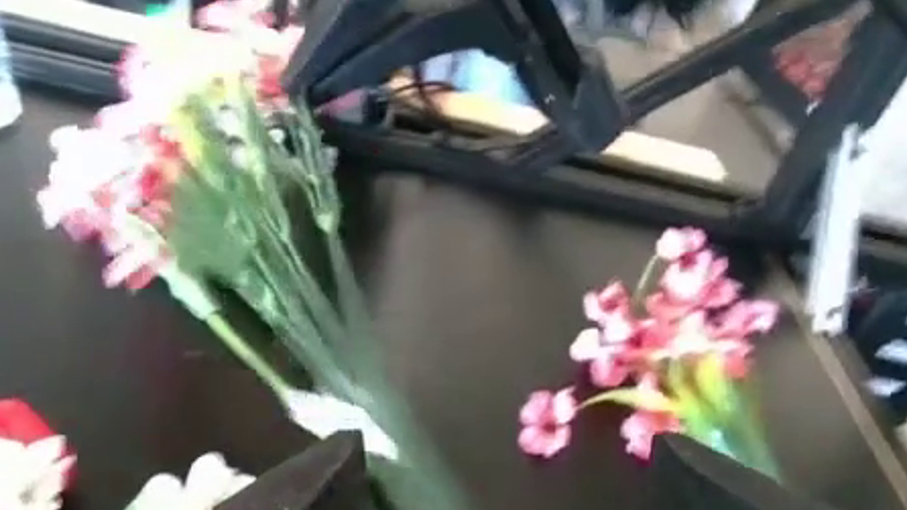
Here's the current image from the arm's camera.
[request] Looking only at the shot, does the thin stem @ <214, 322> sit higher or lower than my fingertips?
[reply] In the shot, the thin stem @ <214, 322> appears higher than the fingertips.
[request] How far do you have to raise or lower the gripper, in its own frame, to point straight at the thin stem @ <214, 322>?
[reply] For the arm to point straight at the thin stem @ <214, 322>, its up/down shift in the gripper frame is 4.5 cm down.
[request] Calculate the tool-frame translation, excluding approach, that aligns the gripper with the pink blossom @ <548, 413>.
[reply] It's 3.6 cm right and 8.8 cm down in the gripper's frame.
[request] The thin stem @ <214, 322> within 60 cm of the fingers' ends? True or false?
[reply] true
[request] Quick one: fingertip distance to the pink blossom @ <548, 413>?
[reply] Close to 22.8 cm.
